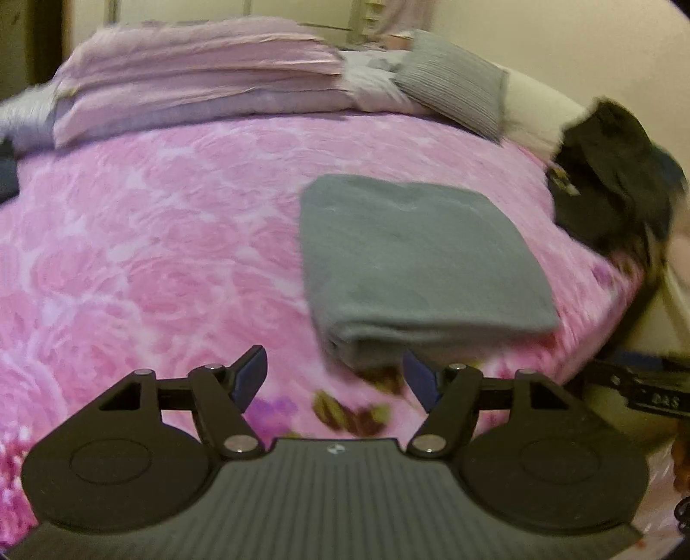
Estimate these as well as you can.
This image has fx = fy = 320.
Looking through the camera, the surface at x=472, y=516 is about 3.8 centimetres away.
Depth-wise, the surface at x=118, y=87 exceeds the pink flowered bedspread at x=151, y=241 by 17.1 centimetres.
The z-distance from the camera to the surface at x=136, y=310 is 27.9 centimetres.
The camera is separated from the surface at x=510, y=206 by 62.6 centimetres.
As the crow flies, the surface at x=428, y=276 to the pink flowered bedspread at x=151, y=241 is 34.3 centimetres.
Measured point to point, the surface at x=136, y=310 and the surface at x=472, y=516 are 33.0 centimetres apart.
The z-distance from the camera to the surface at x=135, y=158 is 53.7 centimetres.
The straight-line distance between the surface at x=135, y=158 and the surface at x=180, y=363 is 51.1 centimetres.
